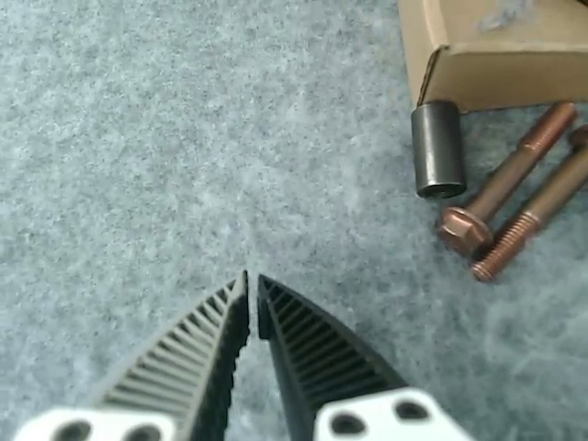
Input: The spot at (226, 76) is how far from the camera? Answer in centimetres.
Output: Roughly 18.9 centimetres from the viewpoint.
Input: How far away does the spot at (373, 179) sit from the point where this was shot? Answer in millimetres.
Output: That's 167 millimetres.
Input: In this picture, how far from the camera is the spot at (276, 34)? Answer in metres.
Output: Roughly 0.189 metres.
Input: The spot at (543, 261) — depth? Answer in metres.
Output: It's about 0.151 metres away.
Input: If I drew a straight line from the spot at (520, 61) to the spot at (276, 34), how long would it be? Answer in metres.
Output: Somewhere around 0.102 metres.
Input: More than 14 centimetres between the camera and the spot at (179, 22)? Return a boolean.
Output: True
